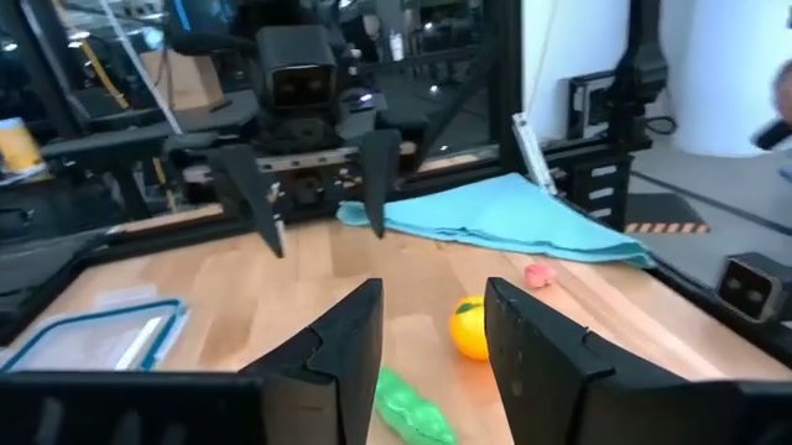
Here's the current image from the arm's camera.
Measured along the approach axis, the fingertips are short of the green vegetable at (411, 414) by 0.118 metres.
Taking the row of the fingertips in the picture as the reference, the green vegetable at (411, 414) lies below it.
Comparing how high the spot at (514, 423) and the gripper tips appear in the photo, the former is lower.
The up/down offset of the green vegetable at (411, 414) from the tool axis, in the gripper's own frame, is 0.160 metres down.
